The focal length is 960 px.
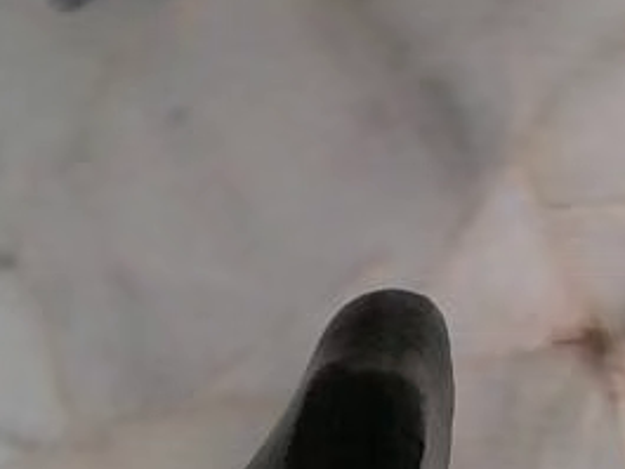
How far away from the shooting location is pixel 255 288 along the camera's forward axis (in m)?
0.73

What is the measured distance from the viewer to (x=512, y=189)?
69.0 centimetres

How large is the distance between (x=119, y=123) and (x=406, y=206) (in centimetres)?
27.5

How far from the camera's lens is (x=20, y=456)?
74.8 cm

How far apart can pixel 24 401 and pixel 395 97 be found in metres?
0.37

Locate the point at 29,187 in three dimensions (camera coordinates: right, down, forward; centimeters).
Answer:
(-23.8, -3.8, 84.1)

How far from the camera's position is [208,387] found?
717mm

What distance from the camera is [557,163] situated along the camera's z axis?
68.4cm

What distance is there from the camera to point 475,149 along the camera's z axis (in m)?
0.71

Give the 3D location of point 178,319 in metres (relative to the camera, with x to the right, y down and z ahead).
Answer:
(-0.102, 0.067, 0.745)

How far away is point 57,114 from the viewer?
85.7cm

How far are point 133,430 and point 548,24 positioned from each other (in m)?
0.44

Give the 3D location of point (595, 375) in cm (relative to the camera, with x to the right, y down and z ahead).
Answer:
(19.6, 9.9, 63.7)

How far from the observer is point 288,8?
0.83m

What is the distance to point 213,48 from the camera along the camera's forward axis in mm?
838
